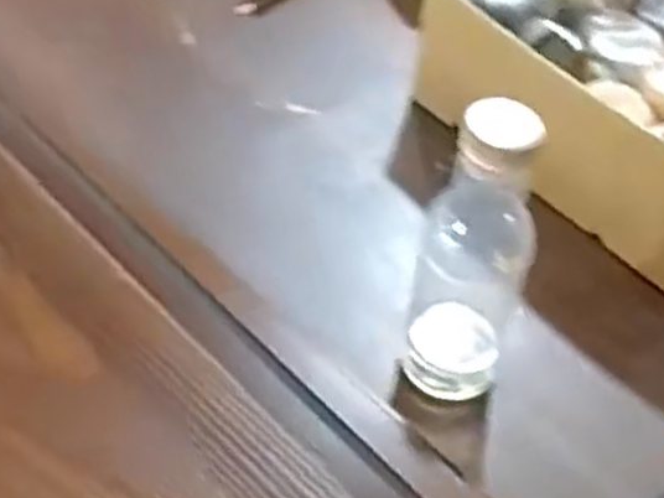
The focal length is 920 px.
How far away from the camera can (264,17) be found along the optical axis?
858 mm

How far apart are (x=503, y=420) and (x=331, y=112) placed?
1.041 feet

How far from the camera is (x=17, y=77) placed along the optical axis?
82.9cm

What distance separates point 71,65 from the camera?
83.4 centimetres

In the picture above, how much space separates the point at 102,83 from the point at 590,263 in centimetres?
44.2

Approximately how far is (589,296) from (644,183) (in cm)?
9.3

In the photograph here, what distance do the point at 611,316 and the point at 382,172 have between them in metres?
0.212

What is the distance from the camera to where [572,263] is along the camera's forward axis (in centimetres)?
69.0

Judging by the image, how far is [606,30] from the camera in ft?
2.505

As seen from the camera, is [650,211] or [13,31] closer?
[650,211]

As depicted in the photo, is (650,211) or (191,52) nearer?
(650,211)

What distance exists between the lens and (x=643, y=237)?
0.670 meters

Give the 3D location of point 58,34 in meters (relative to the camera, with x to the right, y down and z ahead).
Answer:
(-0.240, -0.190, 0.849)

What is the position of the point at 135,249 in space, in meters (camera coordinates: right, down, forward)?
(-0.112, 0.001, 0.546)

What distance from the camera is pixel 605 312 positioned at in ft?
2.174

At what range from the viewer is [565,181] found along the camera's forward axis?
27.71 inches

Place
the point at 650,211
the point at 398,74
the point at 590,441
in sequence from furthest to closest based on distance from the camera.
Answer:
the point at 398,74
the point at 650,211
the point at 590,441

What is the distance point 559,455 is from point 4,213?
0.367m

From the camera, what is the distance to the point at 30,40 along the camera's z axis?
84.4 centimetres

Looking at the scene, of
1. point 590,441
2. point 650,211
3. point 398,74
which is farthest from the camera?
point 398,74

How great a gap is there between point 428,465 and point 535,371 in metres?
0.151

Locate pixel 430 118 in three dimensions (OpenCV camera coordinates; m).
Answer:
(0.086, -0.113, 0.799)
